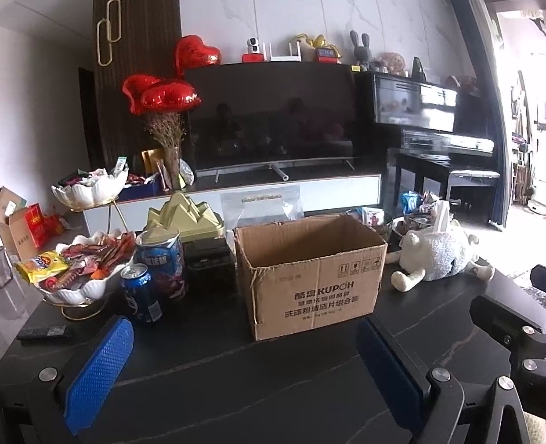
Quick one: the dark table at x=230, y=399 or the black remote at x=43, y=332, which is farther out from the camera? The black remote
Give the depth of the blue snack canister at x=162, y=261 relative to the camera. ~49.5 centimeters
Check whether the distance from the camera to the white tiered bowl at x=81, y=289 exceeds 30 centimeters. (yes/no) Yes
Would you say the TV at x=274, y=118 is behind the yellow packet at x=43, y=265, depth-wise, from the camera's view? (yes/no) Yes
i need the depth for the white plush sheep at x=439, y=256 ~52.7 centimeters
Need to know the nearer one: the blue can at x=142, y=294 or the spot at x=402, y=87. The blue can at x=142, y=294
